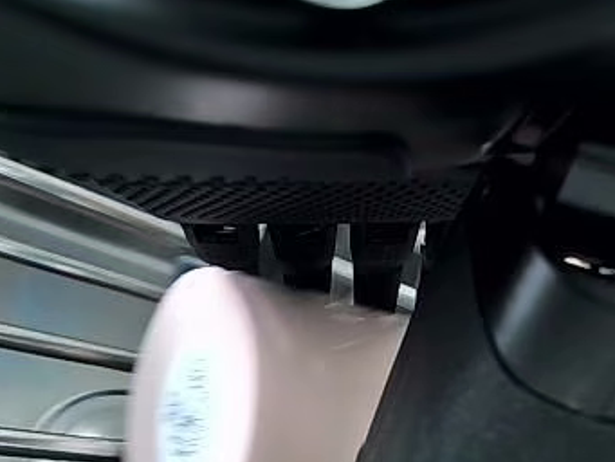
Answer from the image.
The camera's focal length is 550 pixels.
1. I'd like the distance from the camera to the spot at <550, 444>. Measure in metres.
0.055 m
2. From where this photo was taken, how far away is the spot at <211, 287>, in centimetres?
13.9 cm
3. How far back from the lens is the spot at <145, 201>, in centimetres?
8.8 cm
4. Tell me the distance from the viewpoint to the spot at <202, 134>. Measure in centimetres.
5.8 cm
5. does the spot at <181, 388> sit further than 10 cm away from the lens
Yes
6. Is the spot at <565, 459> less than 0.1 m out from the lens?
Yes
